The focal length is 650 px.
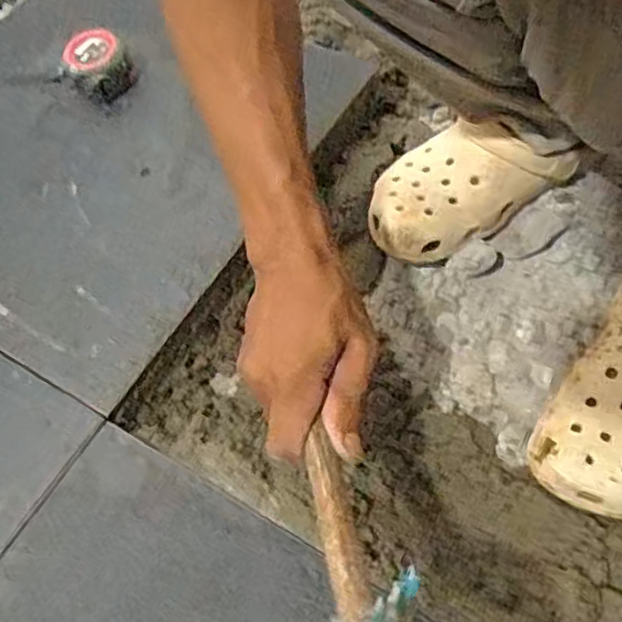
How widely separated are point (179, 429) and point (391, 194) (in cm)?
25.9

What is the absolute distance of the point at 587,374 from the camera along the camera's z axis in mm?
454

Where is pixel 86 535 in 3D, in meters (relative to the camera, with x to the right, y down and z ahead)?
(-0.142, 0.142, 0.412)

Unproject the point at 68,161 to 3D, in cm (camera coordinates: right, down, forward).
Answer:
(-21.6, -13.3, 57.9)

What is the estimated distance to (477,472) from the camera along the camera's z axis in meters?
0.458

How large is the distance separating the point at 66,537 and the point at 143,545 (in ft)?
0.167

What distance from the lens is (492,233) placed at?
1.826 feet

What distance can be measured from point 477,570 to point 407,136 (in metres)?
0.385

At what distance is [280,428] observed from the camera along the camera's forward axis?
1.154ft

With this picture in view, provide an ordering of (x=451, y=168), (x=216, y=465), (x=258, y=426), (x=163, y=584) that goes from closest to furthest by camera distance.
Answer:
(x=163, y=584) → (x=216, y=465) → (x=258, y=426) → (x=451, y=168)

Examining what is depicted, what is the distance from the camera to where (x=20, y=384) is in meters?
0.472

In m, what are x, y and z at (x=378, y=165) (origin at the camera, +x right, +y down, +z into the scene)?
(0.062, -0.133, 0.594)

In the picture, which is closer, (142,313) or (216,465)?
(216,465)

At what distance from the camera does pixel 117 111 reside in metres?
0.608

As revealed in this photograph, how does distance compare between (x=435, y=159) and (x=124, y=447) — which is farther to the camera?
(x=435, y=159)

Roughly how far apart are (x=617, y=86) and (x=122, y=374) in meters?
0.369

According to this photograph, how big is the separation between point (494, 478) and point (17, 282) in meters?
0.394

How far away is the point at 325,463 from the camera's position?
13.22 inches

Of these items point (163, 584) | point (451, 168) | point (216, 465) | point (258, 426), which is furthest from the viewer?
point (451, 168)

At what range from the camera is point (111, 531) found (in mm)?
411

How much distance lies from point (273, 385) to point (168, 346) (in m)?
0.162

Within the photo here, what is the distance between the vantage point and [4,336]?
1.628 feet

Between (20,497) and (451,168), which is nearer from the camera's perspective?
(20,497)
